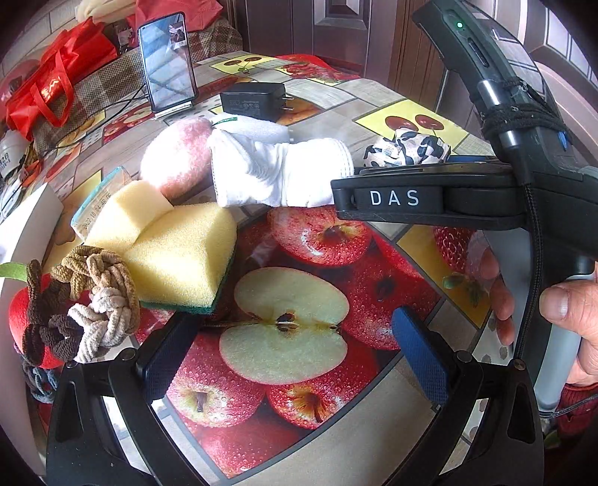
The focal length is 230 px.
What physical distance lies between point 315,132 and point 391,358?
201 millimetres

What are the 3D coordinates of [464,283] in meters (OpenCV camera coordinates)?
(0.108, 0.025, 0.117)

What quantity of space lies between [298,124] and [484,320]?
9.31 inches

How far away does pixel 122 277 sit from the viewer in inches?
2.83

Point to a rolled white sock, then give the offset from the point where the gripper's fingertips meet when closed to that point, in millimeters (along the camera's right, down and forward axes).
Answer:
[276,175], offset (-10, -72, -12)

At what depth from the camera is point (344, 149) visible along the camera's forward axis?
122 millimetres

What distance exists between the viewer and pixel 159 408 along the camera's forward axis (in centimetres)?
8.2

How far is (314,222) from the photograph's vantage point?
14.3 cm

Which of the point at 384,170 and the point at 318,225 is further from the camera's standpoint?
the point at 318,225

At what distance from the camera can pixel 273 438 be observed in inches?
3.08

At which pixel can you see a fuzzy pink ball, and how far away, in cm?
[175,153], 12.6 cm

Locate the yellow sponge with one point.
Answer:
(175, 257)

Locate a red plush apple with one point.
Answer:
(22,314)

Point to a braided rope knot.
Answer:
(89,299)

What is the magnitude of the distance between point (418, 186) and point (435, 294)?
7.5cm

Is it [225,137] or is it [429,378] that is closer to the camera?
[429,378]

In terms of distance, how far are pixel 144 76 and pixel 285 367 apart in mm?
381

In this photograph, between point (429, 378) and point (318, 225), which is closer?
point (429, 378)

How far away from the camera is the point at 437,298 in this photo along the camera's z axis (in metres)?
0.114

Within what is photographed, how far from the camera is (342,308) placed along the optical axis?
0.114 meters

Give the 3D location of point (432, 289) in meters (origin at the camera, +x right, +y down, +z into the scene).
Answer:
(0.080, 0.026, 0.117)

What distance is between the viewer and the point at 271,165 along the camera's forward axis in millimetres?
118
